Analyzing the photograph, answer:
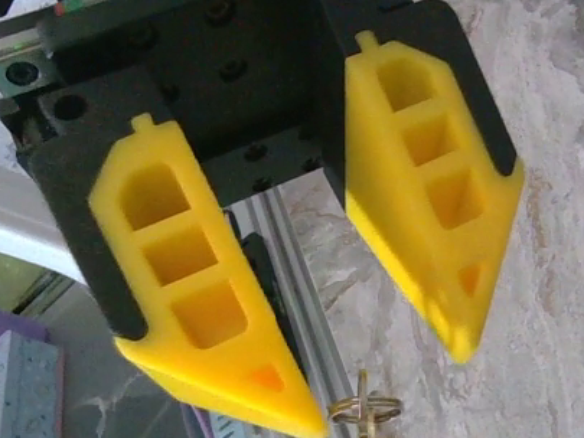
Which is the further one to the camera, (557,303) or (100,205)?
(557,303)

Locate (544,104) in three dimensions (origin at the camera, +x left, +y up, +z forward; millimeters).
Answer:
(-209, 96, 453)

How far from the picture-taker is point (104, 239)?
102 mm

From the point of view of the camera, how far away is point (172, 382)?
100 mm

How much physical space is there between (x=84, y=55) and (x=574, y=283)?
350mm

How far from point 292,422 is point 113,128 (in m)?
0.063

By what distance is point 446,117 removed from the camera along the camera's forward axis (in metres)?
0.112

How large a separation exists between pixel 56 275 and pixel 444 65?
0.902 metres

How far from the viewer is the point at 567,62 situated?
0.457 metres

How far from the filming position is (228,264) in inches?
3.98

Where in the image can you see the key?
(365,421)

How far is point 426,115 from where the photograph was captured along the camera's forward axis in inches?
4.39

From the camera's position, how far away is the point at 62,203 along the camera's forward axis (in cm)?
10.4

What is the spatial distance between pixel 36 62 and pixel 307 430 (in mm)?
92

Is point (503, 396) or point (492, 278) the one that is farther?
point (503, 396)

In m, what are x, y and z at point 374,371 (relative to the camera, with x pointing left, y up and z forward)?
(-0.067, -0.123, 0.445)

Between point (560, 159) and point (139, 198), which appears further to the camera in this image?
point (560, 159)

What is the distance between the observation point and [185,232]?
4.06 inches
